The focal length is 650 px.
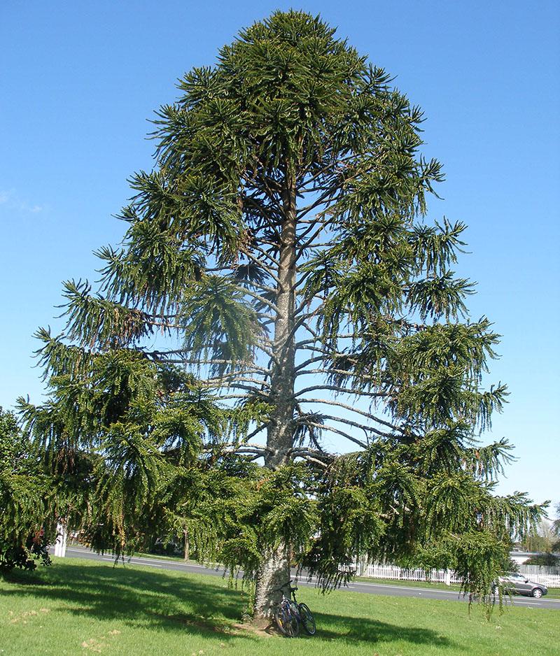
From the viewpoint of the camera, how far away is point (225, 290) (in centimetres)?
1220

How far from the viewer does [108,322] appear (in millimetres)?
13438

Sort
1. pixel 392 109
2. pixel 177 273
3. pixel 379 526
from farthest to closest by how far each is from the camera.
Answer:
pixel 392 109, pixel 177 273, pixel 379 526

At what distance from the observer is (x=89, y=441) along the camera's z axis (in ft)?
40.8

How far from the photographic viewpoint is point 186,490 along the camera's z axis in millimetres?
11125

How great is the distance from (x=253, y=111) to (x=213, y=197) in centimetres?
290

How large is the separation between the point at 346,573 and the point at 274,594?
5.33ft

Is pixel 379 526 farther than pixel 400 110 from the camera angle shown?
No

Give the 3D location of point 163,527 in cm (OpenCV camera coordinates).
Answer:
(-215, 368, 1195)

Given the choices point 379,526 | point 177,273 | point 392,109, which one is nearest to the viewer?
point 379,526

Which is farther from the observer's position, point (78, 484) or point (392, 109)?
point (392, 109)

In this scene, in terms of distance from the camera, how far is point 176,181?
14758 millimetres

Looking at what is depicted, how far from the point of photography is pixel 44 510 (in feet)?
39.3

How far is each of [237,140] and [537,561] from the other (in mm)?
49846

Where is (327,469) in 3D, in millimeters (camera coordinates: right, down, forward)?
(1008, 2980, 13633)

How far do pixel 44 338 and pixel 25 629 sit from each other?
5567mm

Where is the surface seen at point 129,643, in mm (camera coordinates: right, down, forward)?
(-2399, 5026, 10312)

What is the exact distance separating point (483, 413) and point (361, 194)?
5.31 m

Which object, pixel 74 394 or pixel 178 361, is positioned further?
pixel 178 361

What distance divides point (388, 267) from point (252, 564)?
6175 millimetres

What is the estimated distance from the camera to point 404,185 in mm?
14234

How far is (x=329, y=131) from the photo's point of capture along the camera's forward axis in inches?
614

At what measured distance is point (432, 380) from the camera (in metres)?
12.1
